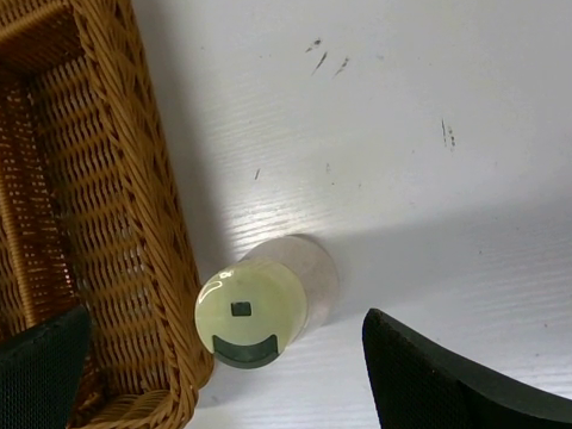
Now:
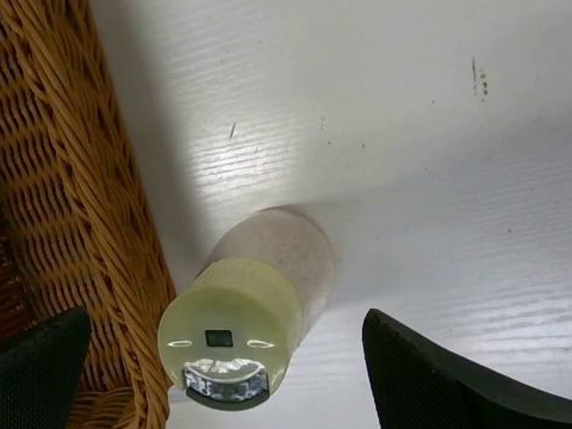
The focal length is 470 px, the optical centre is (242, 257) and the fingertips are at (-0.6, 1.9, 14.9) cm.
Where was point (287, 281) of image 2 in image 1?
[297, 279]
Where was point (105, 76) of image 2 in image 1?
[160, 134]
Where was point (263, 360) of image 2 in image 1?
[274, 328]
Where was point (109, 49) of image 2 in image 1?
[163, 116]
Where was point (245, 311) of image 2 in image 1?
[262, 287]
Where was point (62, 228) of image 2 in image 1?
[117, 252]
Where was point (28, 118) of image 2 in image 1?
[103, 162]
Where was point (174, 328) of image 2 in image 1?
[208, 302]
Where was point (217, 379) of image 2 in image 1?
[238, 343]
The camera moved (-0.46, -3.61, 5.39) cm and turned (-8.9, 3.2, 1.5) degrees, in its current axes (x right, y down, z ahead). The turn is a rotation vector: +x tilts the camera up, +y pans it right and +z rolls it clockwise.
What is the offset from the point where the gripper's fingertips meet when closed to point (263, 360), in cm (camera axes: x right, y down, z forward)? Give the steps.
Same point in image 1: (274, 328)
Lens distortion: small
Without the rotation = (274, 328) rotated by (8.9, -3.2, -1.5) degrees = (248, 254)
Shift in y = 254 - 360 = -106 px
Pixels from centre = 254 - 257 = -3 px
Depth = (focal length * move down - pixels from centre * move ahead) / shift = (470 * (-3.61) - (-3) * 5.39) / (-106) = (-1696.7 - (-16.17)) / (-106) = -1680.53 / (-106) = 15.9 cm
Right of the camera = (x - centre x) * depth / focal length = (263 - 242) * 15.9 / 470 = 0.7 cm
Down from the camera = (y - centre y) * depth / focal length = (360 - 257) * 15.9 / 470 = 3.5 cm
From the fingertips = (right, down, depth) - fingertips = (0.7, 3.5, 15.9) - (-0.6, 1.9, 14.9) = (1.3, 1.6, 1.0) cm
Would the fingertips close on that exact spot? maybe
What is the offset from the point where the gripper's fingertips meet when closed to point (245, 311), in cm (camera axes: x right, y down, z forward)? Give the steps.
Same point in image 1: (262, 287)
Lens distortion: small
Without the rotation = (262, 287) rotated by (8.9, -3.2, -1.5) degrees = (236, 214)
Shift in y = 214 - 311 = -97 px
Pixels from centre = 214 - 257 = -43 px
Depth = (focal length * move down - pixels from centre * move ahead) / shift = (470 * (-3.61) - (-43) * 5.39) / (-97) = (-1696.7 - (-231.77)) / (-97) = -1464.93 / (-97) = 15.1 cm
Right of the camera = (x - centre x) * depth / focal length = (245 - 242) * 15.1 / 470 = 0.1 cm
Down from the camera = (y - centre y) * depth / focal length = (311 - 257) * 15.1 / 470 = 1.7 cm
From the fingertips = (right, down, depth) - fingertips = (0.1, 1.7, 15.1) - (-0.6, 1.9, 14.9) = (0.7, -0.2, 0.2) cm
Would the fingertips close on that exact spot? yes
